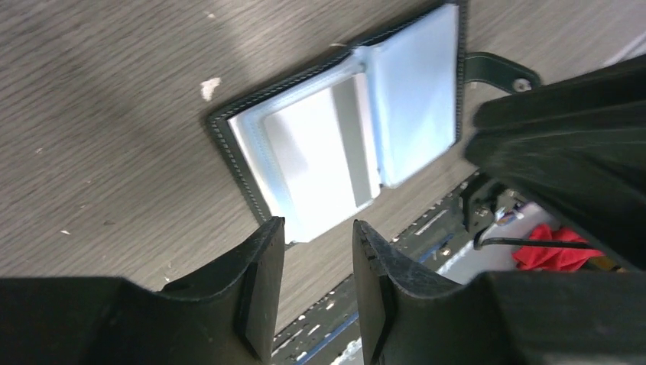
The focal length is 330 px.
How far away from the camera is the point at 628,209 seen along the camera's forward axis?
118mm

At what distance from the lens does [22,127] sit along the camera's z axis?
108 mm

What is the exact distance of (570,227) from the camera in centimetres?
12.8

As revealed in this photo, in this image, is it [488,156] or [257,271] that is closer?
[257,271]

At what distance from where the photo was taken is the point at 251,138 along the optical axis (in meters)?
0.149

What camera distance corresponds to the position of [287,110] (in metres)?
0.150

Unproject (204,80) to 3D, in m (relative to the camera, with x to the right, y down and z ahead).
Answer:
(-0.048, -0.041, 0.132)

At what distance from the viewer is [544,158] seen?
12.3cm

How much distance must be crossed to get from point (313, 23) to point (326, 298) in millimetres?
208

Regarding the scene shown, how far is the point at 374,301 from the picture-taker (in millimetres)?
82

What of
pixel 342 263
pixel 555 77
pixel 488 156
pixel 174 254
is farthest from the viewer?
pixel 555 77

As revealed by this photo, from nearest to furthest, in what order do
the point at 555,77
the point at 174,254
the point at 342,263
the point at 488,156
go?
the point at 488,156 < the point at 174,254 < the point at 342,263 < the point at 555,77

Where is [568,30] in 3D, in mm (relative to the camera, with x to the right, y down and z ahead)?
(199, -123, 266)

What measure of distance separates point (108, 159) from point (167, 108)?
0.099ft

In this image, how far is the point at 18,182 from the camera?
0.377 feet

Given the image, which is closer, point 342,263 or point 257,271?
point 257,271

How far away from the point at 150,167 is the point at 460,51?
0.181 m

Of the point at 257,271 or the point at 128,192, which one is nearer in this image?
the point at 257,271

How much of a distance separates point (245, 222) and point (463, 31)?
0.169m

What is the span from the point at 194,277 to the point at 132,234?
87 millimetres

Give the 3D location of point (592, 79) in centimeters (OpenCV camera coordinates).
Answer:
(10.9, -4.1, 13.2)

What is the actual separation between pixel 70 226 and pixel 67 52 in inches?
2.69

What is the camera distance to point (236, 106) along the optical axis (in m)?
0.142
